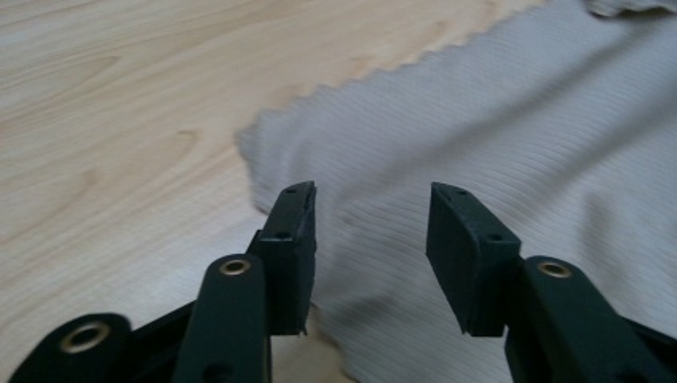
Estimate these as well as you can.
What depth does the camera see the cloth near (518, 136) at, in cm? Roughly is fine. 15 cm
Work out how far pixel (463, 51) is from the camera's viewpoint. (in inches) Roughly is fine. 7 in
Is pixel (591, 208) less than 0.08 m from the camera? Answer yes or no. no
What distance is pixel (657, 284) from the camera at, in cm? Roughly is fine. 12 cm
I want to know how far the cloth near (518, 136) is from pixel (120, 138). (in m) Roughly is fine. 0.17 m
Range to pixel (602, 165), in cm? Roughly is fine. 14 cm
